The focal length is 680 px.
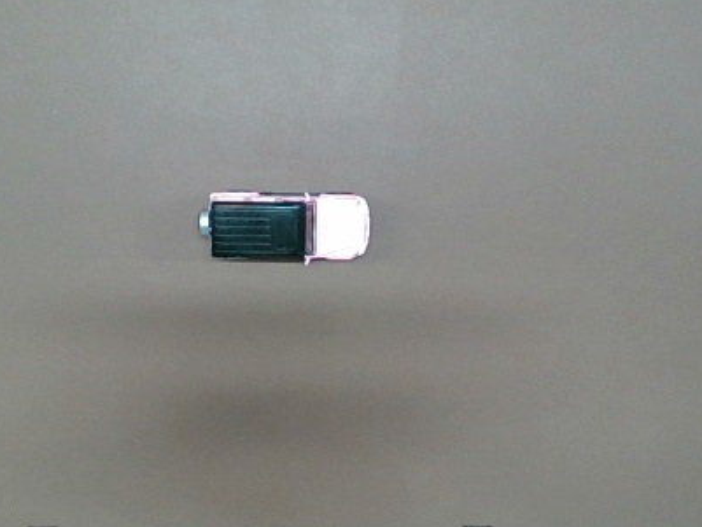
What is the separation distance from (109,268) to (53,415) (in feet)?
0.47

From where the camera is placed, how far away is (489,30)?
532 mm

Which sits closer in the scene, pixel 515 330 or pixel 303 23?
pixel 303 23

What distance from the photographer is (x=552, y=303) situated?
0.58 meters

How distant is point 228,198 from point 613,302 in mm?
329

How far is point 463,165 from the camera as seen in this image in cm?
55.1

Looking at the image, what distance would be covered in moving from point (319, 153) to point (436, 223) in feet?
0.36

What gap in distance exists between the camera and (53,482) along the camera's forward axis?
57.7 cm

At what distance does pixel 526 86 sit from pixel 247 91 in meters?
0.22

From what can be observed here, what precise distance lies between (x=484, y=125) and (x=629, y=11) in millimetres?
136

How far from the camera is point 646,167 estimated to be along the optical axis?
56.0 cm

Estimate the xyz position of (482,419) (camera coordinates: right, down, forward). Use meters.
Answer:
(0.113, 0.135, 0.592)

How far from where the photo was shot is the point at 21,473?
1.883 ft

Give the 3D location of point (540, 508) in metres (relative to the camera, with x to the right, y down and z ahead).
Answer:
(0.168, 0.218, 0.608)

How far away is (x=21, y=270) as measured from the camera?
0.54 m

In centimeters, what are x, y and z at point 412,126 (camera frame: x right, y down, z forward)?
(4.7, -10.7, 54.2)

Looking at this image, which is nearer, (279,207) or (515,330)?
(279,207)

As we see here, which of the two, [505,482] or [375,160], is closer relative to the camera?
[375,160]

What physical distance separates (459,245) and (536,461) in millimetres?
205

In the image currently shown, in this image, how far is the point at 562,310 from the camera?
0.58m

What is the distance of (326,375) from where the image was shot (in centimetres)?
57.6
